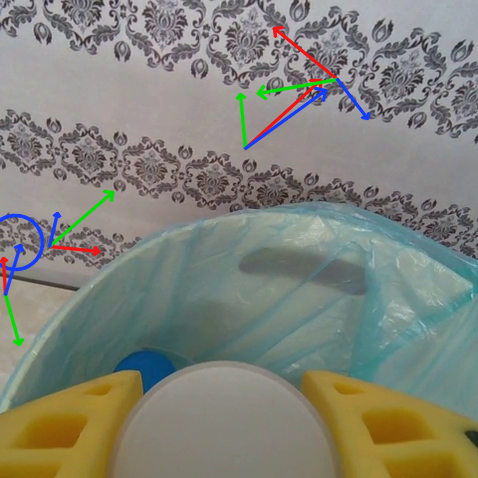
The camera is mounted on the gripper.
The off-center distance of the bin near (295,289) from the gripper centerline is 5.4 cm right.
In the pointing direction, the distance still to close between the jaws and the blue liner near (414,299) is 12.7 cm.
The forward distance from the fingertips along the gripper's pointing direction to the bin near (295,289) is 15.7 cm.
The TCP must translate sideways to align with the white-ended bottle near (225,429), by 0.1 cm right.
